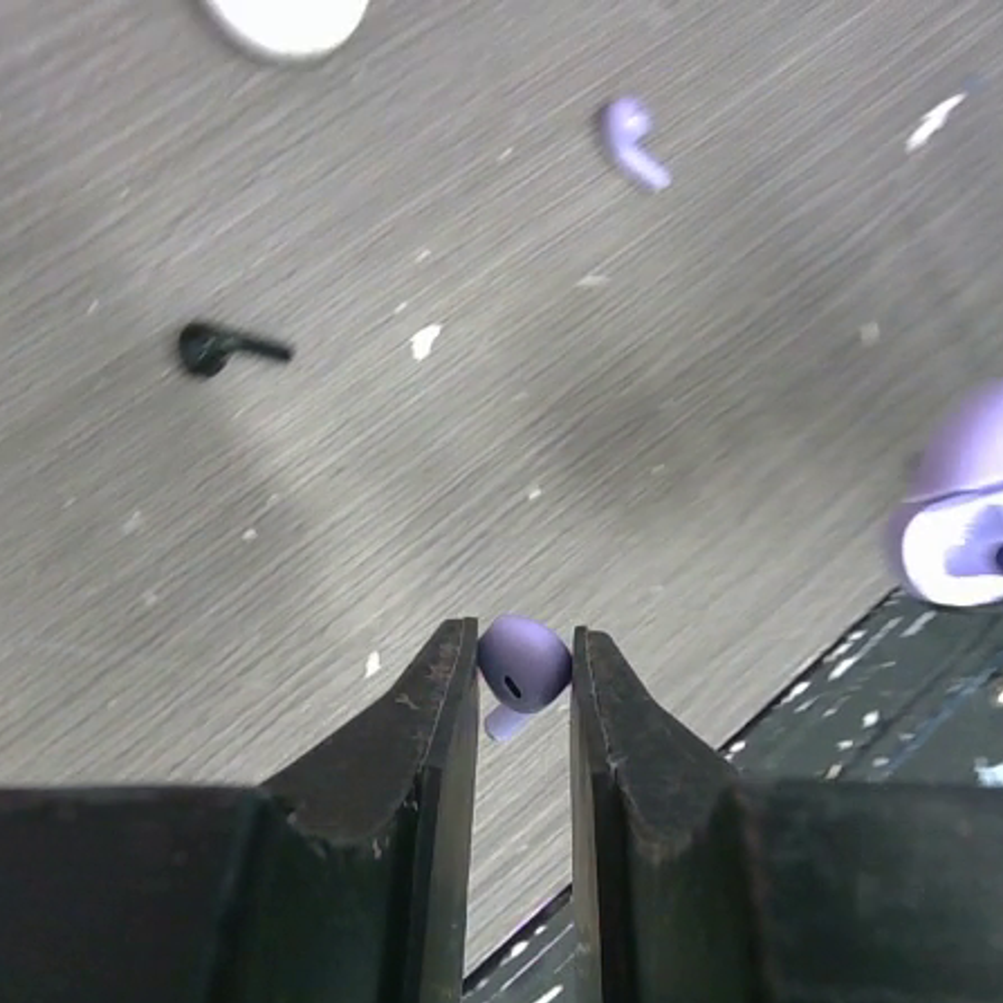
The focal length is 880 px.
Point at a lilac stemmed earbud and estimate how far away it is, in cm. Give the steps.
Pixel: (627, 124)
Edges: (616, 99), (645, 184)
Size in pixels = √((645 − 616)² + (184 − 99)²) = 90 px
Real size ≈ 2.9 cm
Depth = focal length × real size ÷ size in pixels = 880 × 2.9 ÷ 90 = 28.4 cm
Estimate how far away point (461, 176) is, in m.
0.284
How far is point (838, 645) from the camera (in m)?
0.364
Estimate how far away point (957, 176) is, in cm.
36.2
